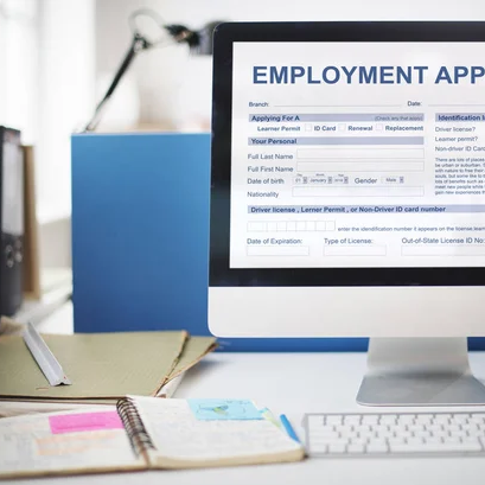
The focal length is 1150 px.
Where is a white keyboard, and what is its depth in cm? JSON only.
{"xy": [439, 434], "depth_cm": 132.2}
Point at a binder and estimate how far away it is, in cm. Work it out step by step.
Pixel: (10, 223)
Edge pixels: (7, 316), (10, 128)
Size in the image = √((10 − 7)² + (316 − 128)²) = 188 px
True size ≈ 32.1 cm
Depth = focal length × true size ÷ size in the image = 1150 × 32.1 ÷ 188 = 196.4 cm
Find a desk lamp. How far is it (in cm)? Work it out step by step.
Pixel: (145, 43)
Edge pixels: (84, 128), (219, 21)
Size in the image = √((219 − 84)² + (128 − 21)²) = 172 px
True size ≈ 32.8 cm
Depth = focal length × true size ÷ size in the image = 1150 × 32.8 ÷ 172 = 219.3 cm
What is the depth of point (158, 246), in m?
1.780
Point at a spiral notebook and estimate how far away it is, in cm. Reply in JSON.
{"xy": [138, 439], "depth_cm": 130.1}
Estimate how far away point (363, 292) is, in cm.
148.1
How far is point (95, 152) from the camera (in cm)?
177.2
